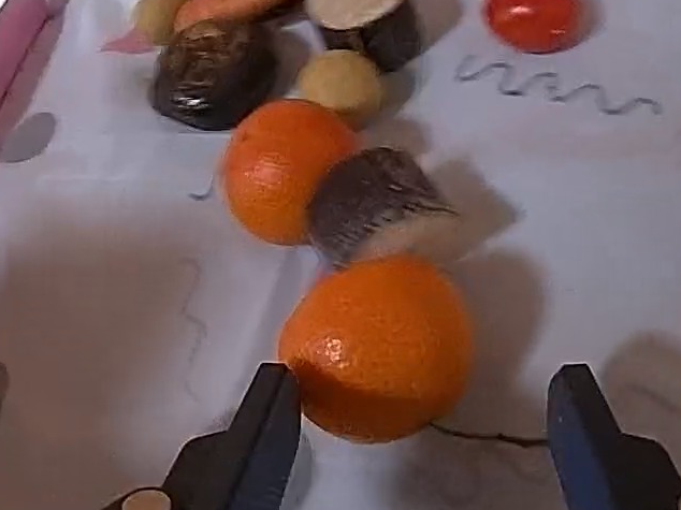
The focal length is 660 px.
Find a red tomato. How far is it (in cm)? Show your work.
Pixel: (534, 8)
Endpoints: (482, 10), (588, 10)
Apparent span = 588 - 482 = 106 px
Real span ~ 3.4 cm
Distance from the camera = focal length * real span / apparent span = 660 * 3.4 / 106 = 21.2 cm
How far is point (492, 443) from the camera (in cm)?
13.4
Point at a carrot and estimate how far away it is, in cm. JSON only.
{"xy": [233, 4], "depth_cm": 23.4}
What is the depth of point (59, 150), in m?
0.232
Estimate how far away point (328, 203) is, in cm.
15.2
